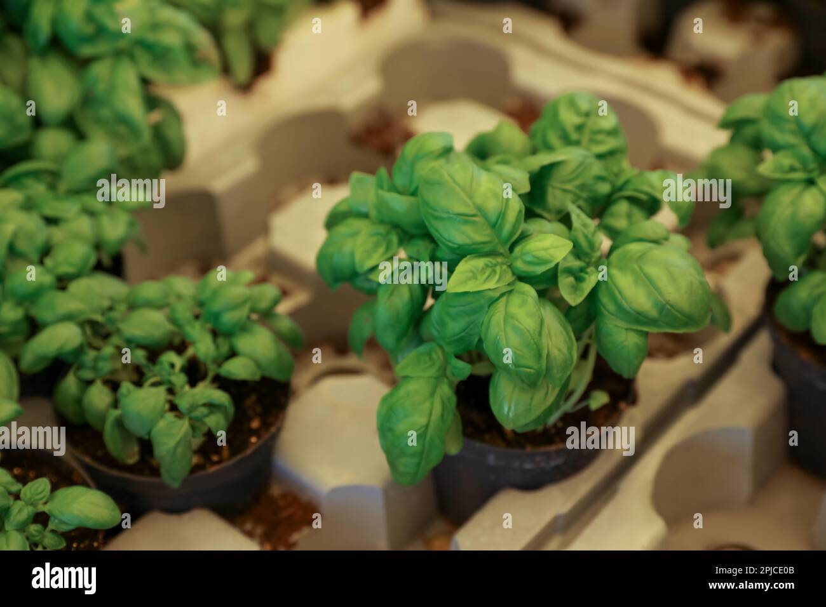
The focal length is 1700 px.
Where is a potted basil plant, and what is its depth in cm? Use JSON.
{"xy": [509, 298], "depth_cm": 82.6}
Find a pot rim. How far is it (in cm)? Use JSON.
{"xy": [511, 451], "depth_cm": 90.9}
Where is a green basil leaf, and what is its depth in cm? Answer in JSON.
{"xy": [654, 290], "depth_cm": 83.0}
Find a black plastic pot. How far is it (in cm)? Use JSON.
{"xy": [195, 487], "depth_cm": 92.1}
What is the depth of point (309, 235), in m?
1.09
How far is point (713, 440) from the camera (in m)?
0.99
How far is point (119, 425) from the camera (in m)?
0.90
